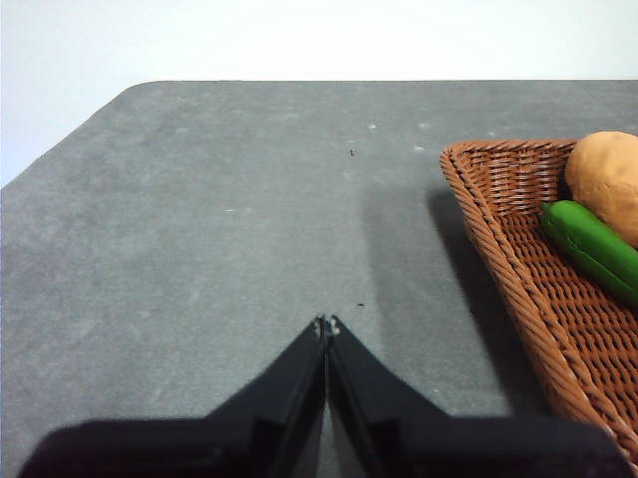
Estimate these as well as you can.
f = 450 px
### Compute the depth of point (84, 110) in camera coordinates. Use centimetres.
Approximately 73.4 cm

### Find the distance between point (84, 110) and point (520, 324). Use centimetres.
Approximately 75.2 cm

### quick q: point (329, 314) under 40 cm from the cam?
Yes

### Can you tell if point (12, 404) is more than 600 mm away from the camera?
No

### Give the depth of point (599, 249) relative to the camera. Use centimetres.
Approximately 29.5 cm

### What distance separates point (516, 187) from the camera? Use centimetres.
Approximately 37.6 cm

